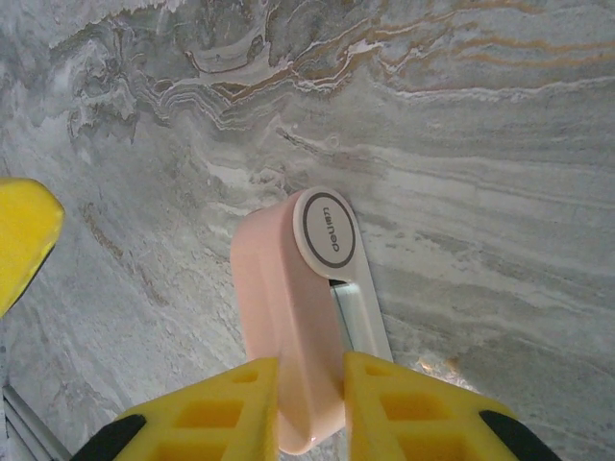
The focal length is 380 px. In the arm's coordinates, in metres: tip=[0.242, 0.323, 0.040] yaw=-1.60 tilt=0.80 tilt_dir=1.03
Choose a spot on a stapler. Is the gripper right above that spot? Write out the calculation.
Stapler: pixel (293, 317)
Where the gripper would land: (313, 372)
Error right in the picture ≈ -0.001 m
Error up in the picture ≈ 0.015 m
Picture right, in the arm's axes = (cos(yaw), sin(yaw)) = (cos(-1.60), sin(-1.60)) = (-0.029, -1.000)
Picture up, in the arm's axes = (-sin(yaw), cos(yaw)) = (1.000, -0.029)
Move = error right × picture right + error up × picture up = -0.001 × (-0.029, -1.000) + 0.015 × (1.000, -0.029) = (0.015, 0.001) m
Goal = tip + move = (0.242, 0.323) + (0.015, 0.001) = (0.257, 0.324) m
Length of the move = √(0.015² + 0.001²) = 0.015 m
Lined up (within 0.02 m)? 0.015 < 0.02, so yes
